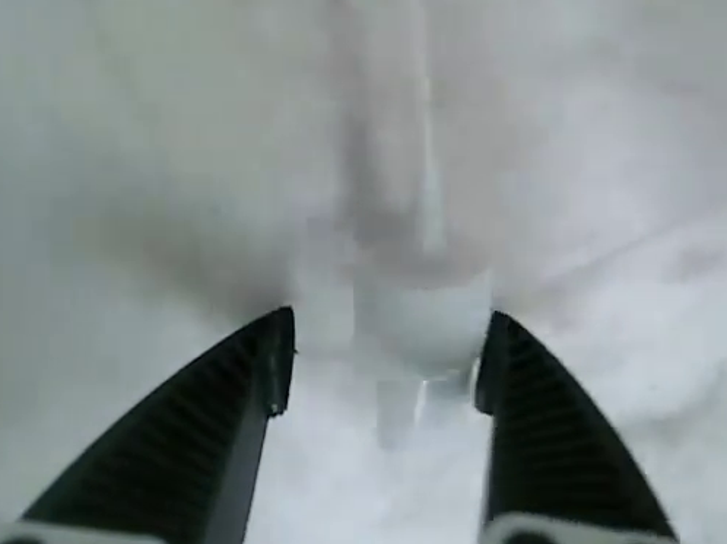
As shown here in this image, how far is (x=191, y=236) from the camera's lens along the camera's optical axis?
0.389ft

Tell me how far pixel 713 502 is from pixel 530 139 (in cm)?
8.9

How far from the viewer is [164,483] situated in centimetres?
8.8

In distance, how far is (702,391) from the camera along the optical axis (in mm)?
133

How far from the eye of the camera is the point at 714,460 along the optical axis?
139mm

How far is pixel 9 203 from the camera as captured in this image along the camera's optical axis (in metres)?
0.115

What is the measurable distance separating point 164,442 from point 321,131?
2.22 inches

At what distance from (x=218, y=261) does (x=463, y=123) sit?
50mm

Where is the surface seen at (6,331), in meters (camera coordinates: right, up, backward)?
(-0.068, -0.011, -0.124)

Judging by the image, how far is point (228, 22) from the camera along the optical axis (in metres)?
0.106

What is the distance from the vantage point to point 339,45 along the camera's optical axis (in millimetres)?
108

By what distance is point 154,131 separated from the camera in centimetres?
11.2

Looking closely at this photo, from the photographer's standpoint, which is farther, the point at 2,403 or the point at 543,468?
the point at 2,403

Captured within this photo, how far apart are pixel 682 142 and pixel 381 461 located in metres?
0.083

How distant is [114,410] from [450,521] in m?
0.074

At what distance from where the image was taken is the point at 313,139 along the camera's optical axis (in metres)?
0.113

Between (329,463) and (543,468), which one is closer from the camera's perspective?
(543,468)

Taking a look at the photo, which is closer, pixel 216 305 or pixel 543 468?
pixel 543 468

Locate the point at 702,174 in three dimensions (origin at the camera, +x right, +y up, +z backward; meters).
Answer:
(0.060, 0.017, -0.118)

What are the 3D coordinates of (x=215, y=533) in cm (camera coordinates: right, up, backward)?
(-1.9, -3.4, -8.6)

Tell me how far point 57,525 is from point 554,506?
0.061m
